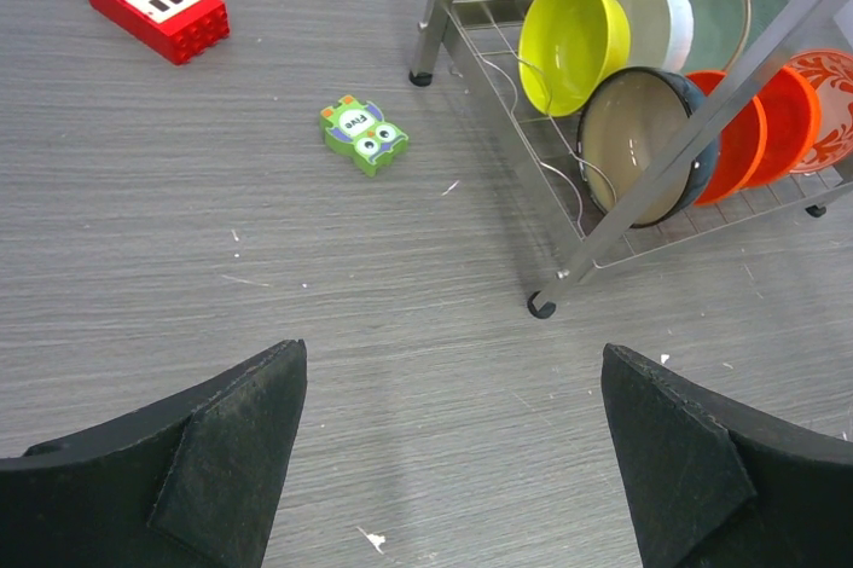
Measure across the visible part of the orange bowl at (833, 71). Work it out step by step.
Actual span ≈ 10.3 cm
Opposite edges: (832, 50), (835, 163)
Span in pixels = √((835 - 832)² + (163 - 50)²) = 113 px
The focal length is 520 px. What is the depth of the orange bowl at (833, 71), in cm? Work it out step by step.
Distance from the camera = focal length × actual span / span in pixels = 520 × 10.3 / 113 = 47.4 cm
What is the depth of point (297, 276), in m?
0.400
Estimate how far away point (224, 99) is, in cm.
44.9
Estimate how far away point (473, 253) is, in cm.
44.8
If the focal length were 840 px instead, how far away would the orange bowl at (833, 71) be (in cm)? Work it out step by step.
Distance from the camera = focal length × actual span / span in pixels = 840 × 10.3 / 113 = 76.6 cm
